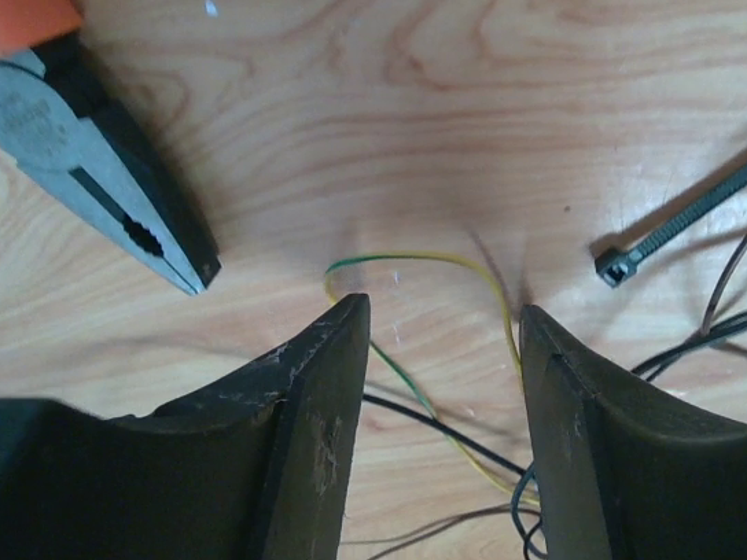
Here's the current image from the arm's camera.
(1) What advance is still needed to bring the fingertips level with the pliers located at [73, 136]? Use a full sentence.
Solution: The forward offset of the pliers from the gripper's fingertips along the tool axis is 0.4 inches.
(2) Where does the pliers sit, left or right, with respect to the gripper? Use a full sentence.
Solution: The pliers are positioned to the gripper's left.
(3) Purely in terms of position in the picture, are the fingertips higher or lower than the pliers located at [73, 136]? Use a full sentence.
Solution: The fingertips are lower in the picture.
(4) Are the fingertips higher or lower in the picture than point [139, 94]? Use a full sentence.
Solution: In the picture, the fingertips appear lower than point [139, 94].
